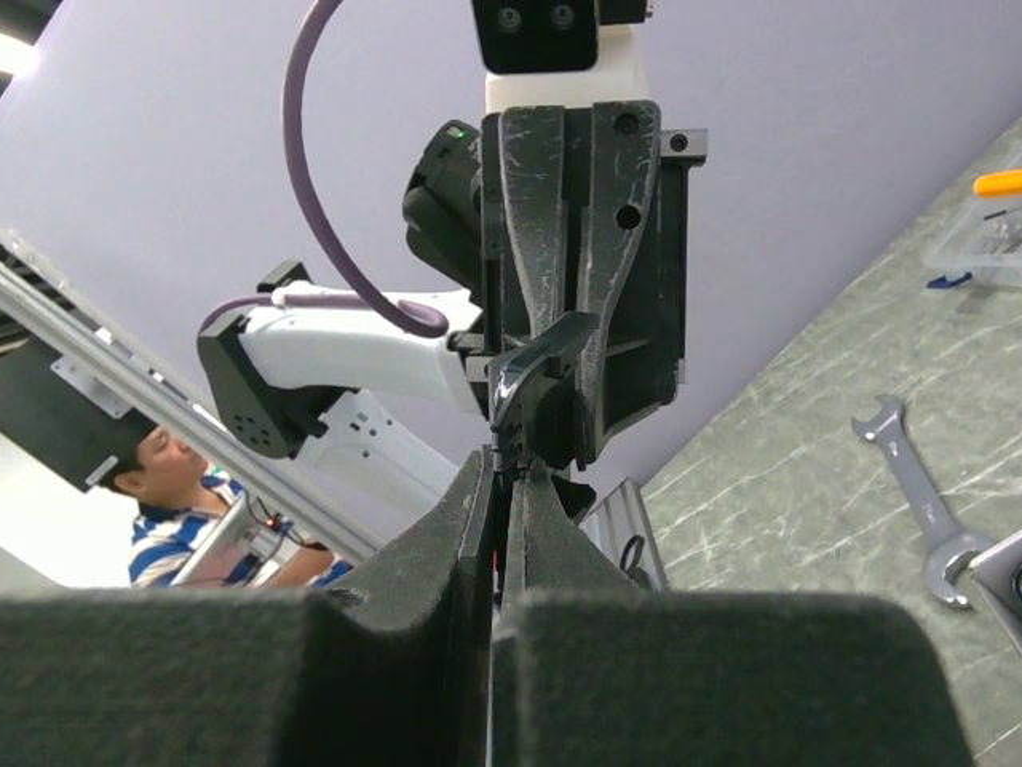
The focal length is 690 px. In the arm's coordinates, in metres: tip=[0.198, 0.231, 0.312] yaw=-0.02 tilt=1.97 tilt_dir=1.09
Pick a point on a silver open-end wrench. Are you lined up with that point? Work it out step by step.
Silver open-end wrench: at (954, 544)
Going straight down, the gripper lands: below the image
Error right in the image ≈ 0.067 m
Error up in the image ≈ 0.238 m
Image right, in the arm's axes = (cos(yaw), sin(yaw)) = (cos(-0.02), sin(-0.02)) = (1.000, -0.020)
Image up, in the arm's axes = (-sin(yaw), cos(yaw)) = (0.020, 1.000)
Move = error right * image right + error up * image up = 0.067 * (1.000, -0.020) + 0.238 * (0.020, 1.000) = (0.072, 0.237) m
Target = tip + move = (0.198, 0.231) + (0.072, 0.237) = (0.270, 0.468) m
Length of the move = sqrt(0.072^2 + 0.237^2) = 0.248 m
Lined up (within 0.02 m)? 0.248 >= 0.02, so no
